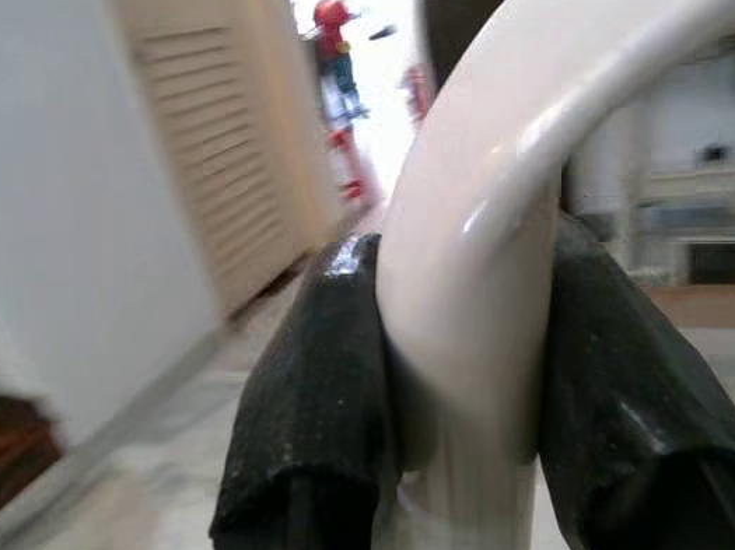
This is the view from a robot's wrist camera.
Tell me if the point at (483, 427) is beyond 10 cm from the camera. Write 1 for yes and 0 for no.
0
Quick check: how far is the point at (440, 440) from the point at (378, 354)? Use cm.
1.5 cm
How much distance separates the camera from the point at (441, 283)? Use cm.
5.8 cm
